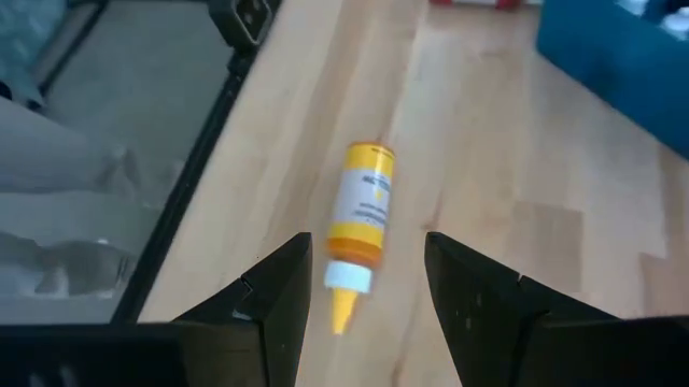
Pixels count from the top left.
Quick one: fingertip distance to the bottle near (x=360, y=216)? Report lengths in inches.
=> 4
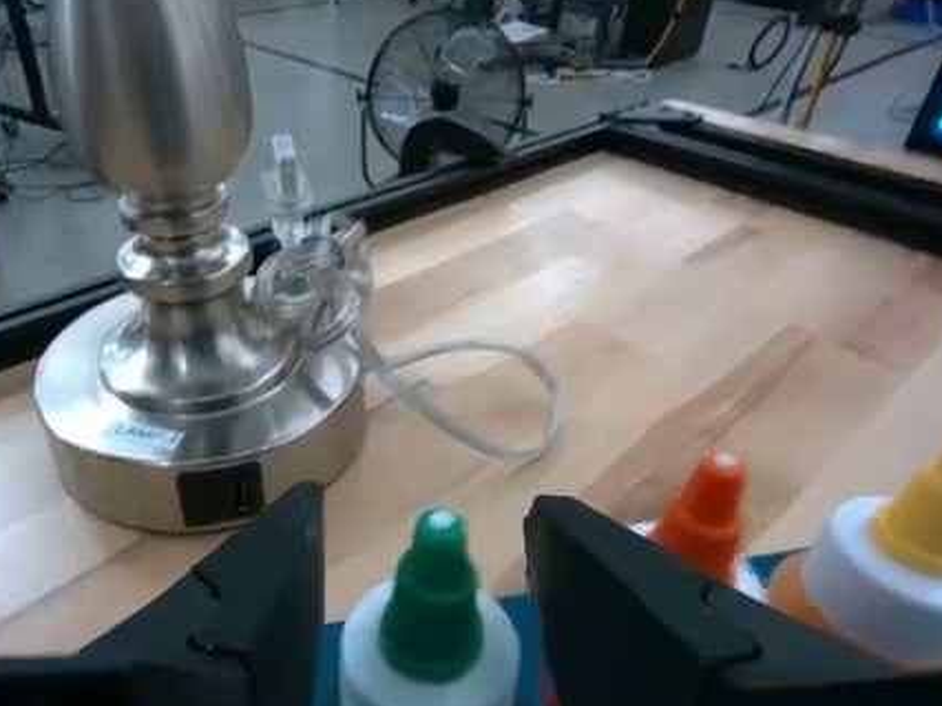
Quick one: fingertip distance to the small white-tipped bottle near (x=430, y=660)? Report lengths in inches.
=> 1
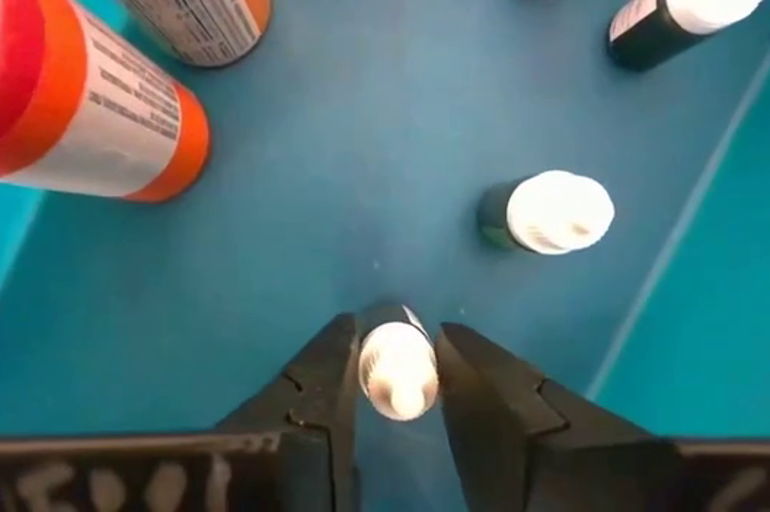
Quick one: fingertip distance to the small bottle near (x=670, y=18)? Report lengths in inches.
=> 4
